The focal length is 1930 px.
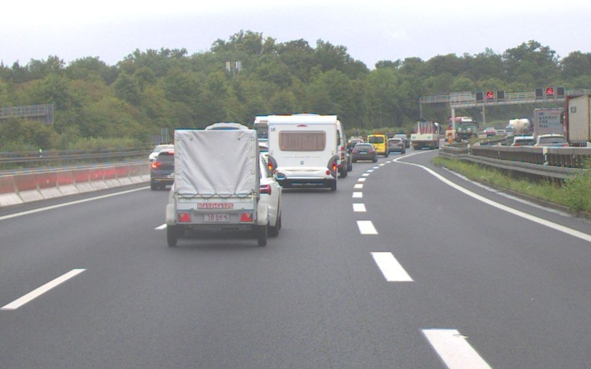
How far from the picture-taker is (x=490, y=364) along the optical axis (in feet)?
44.9

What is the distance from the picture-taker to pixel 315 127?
63.1 metres

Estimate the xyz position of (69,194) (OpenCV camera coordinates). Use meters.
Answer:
(-6.49, 0.28, 55.63)

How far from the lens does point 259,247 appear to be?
28.6 metres

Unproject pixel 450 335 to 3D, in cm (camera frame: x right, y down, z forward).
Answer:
(126, 122, 1574)

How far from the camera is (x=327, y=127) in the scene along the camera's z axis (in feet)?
207

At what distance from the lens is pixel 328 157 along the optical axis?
6314cm

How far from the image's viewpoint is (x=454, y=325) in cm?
1672

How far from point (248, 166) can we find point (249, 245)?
1.31 metres

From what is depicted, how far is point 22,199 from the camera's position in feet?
157

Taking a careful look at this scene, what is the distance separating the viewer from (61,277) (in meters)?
22.8

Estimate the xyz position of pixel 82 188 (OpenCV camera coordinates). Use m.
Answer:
(-6.43, 0.12, 58.44)

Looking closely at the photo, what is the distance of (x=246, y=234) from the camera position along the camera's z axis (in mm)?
28654

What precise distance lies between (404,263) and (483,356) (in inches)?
433
